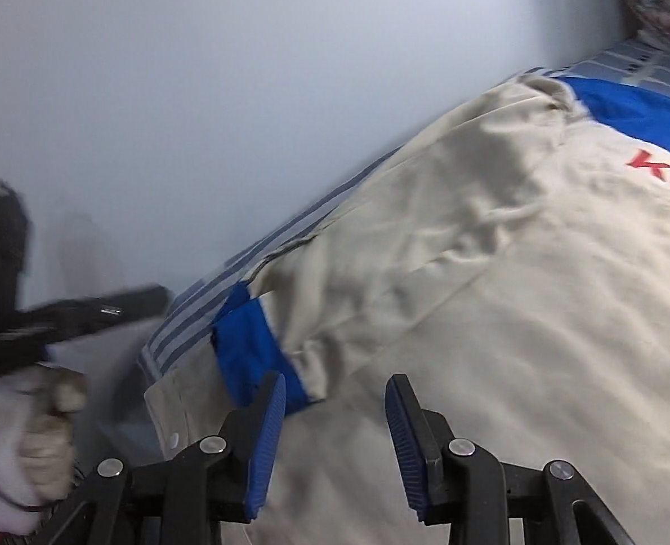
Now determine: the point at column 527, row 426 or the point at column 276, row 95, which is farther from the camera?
The point at column 276, row 95
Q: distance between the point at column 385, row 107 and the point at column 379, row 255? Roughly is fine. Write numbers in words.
Ten inches
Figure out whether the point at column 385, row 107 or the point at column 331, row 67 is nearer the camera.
The point at column 331, row 67
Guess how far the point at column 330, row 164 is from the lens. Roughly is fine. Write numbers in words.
Sixteen inches
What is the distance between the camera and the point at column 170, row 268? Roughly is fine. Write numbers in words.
Fourteen inches
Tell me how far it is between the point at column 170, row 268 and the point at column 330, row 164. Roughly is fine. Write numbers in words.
Nine inches
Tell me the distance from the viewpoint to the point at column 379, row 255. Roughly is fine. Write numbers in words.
Ten inches
